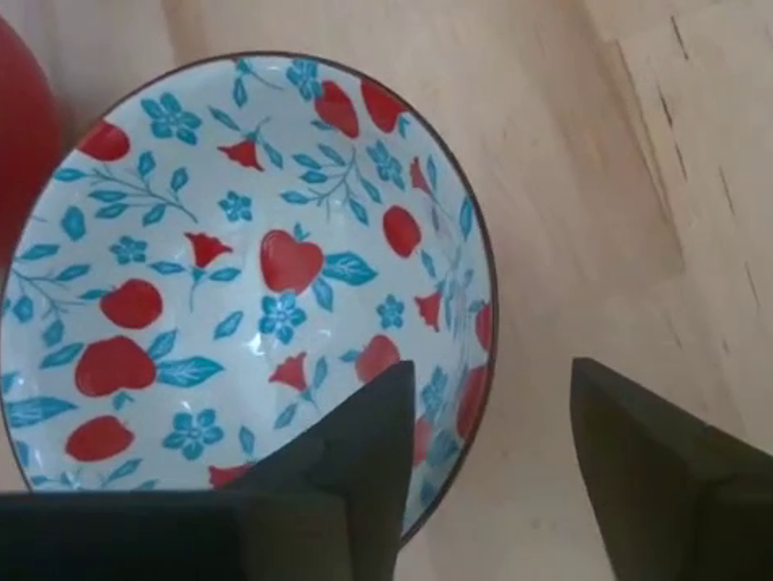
Compared with the jaws, the red-flowered mini bowl near (253,255) is off to the left.
Viewed through the wrist-mounted camera, the red-flowered mini bowl near (253,255) is displaced vertically from the gripper's boresight by 0.010 meters up.
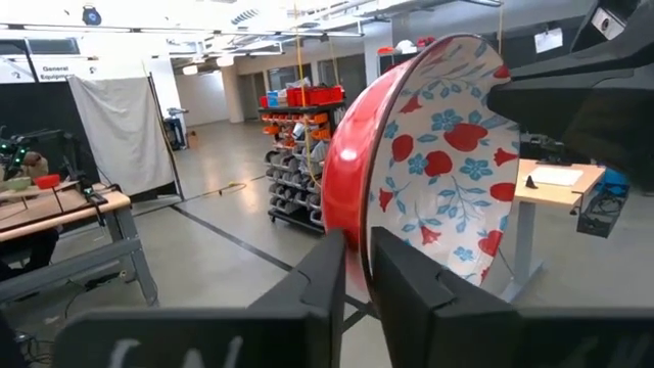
Compared with the jaws, the red-flowered mini bowl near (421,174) is off to the right.
Viewed through the wrist-mounted camera, the red-flowered mini bowl is displaced vertically from the gripper's boresight by 0.005 meters up.
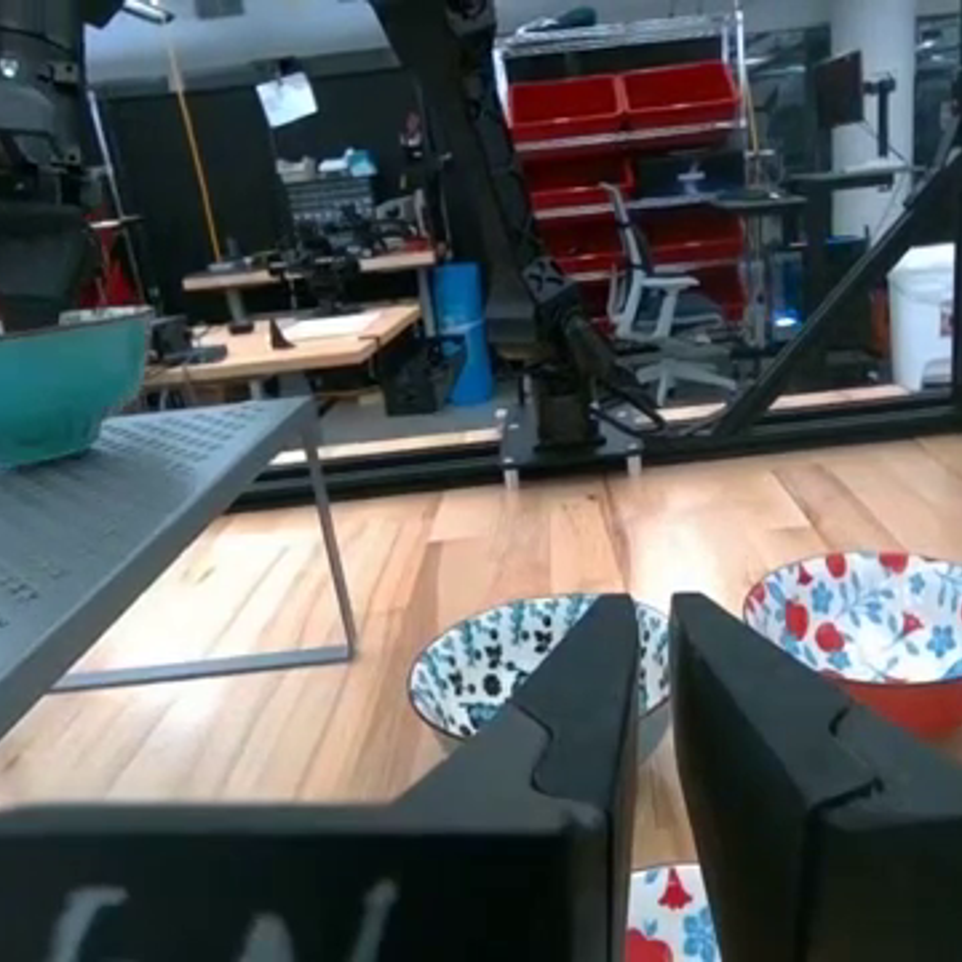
Compared with the jaws, the red-flowered mini bowl near (901,623) is off to the right.
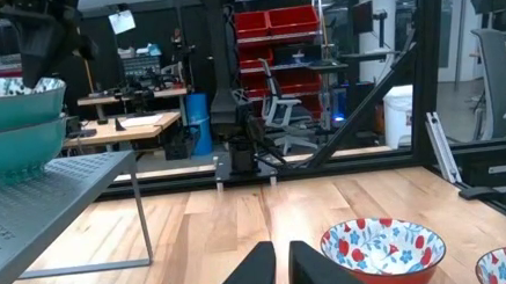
Compared with the jaws, the red-flowered mini bowl near (389,249) is off to the right.
